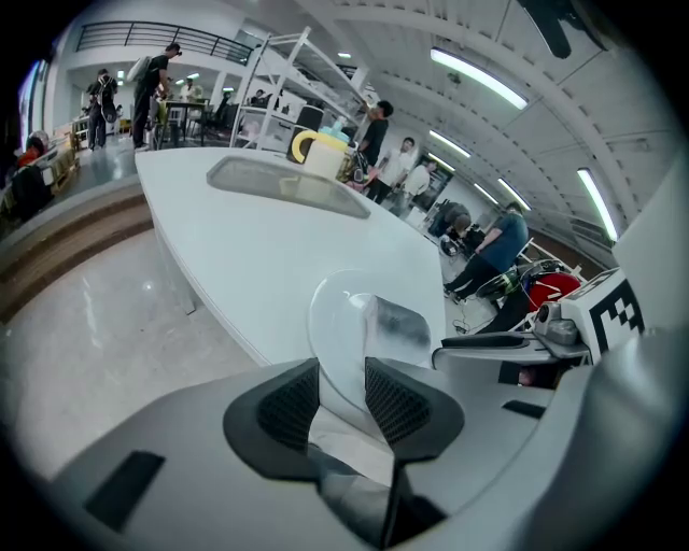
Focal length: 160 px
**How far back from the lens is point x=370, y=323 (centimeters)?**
13.1 cm from the camera.

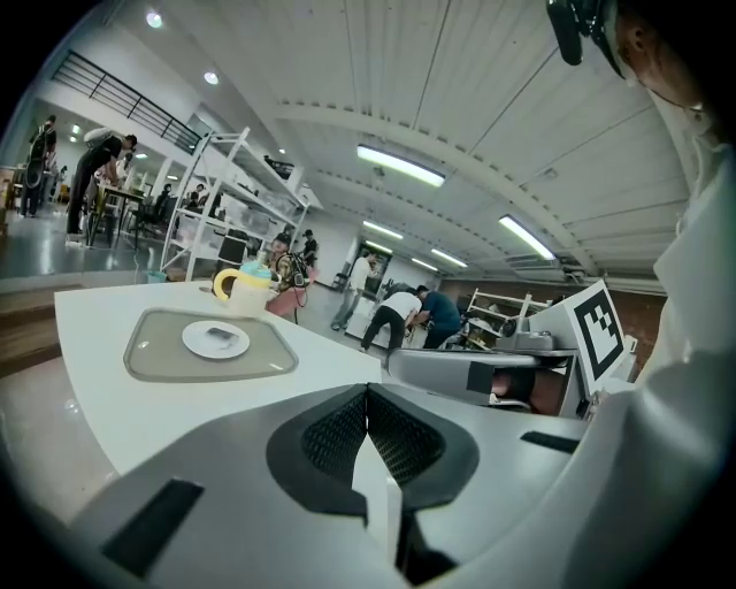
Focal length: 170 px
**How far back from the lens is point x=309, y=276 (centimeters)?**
206.8 cm from the camera.

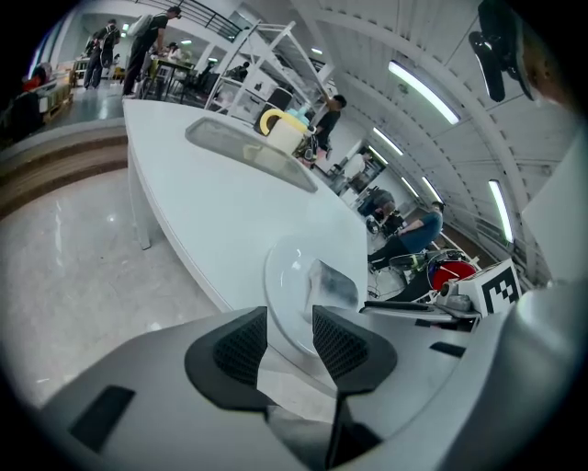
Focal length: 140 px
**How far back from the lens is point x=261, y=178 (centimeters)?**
25.1 cm from the camera.

